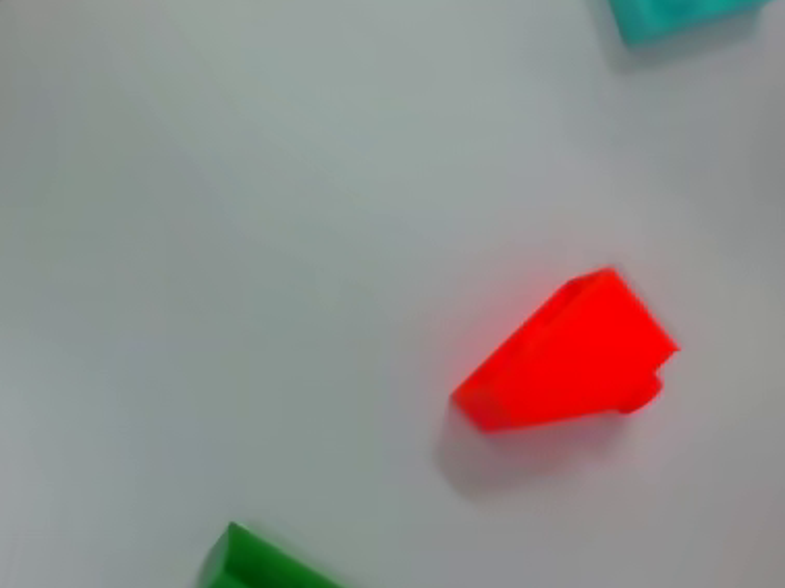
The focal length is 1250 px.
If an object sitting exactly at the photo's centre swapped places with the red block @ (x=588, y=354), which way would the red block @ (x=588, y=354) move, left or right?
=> left
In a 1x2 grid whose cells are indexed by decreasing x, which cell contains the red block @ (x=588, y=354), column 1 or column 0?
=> column 0
